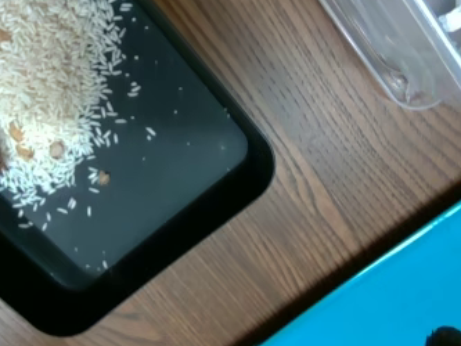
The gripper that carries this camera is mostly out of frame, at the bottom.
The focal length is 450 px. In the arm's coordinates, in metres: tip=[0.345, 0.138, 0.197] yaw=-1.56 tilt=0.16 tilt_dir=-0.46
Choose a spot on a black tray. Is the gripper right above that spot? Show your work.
Black tray: pixel (190, 176)
Where the gripper would land: (189, 140)
Offset right in the picture: about 0.001 m
Offset up in the picture: about -0.024 m
Picture right, in the arm's axes = (cos(yaw), sin(yaw)) = (cos(-1.56), sin(-1.56)) = (0.011, -1.000)
Picture up, in the arm's axes = (-sin(yaw), cos(yaw)) = (1.000, 0.011)
Move = offset right * picture right + offset up * picture up = 0.001 * (0.011, -1.000) + (-0.024) * (1.000, 0.011) = (-0.024, -0.001) m
New position = tip + move = (0.345, 0.138) + (-0.024, -0.001) = (0.321, 0.137) m
Distance to move = sqrt((-0.024)^2 + (-0.001)^2) = 0.024 m
Lined up (within 0.02 m)? 0.024 >= 0.02, so no
